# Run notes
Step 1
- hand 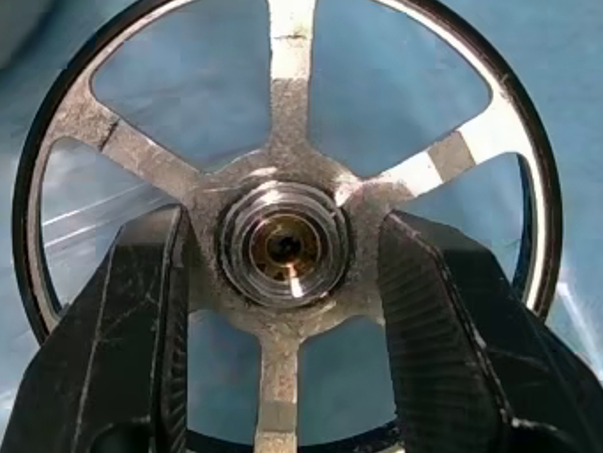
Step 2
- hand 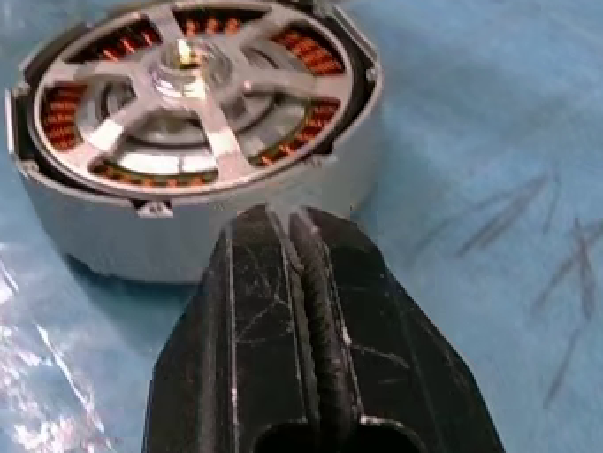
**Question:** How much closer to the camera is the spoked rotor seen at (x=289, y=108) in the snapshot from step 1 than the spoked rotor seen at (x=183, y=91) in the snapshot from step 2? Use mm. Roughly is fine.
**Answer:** 63mm

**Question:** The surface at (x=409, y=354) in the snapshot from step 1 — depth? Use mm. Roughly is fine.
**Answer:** 86mm

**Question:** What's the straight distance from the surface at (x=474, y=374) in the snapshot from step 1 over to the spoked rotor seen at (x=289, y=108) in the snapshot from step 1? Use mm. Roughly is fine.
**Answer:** 48mm

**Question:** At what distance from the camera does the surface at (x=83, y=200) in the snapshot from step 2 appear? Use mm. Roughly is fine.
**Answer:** 142mm

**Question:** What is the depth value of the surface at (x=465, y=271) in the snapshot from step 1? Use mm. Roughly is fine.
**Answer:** 81mm

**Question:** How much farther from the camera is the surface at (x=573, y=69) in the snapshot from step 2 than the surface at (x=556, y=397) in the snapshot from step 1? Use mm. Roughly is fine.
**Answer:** 145mm

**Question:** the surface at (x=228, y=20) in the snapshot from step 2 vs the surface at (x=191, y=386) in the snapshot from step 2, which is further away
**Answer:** The surface at (x=228, y=20) in the snapshot from step 2

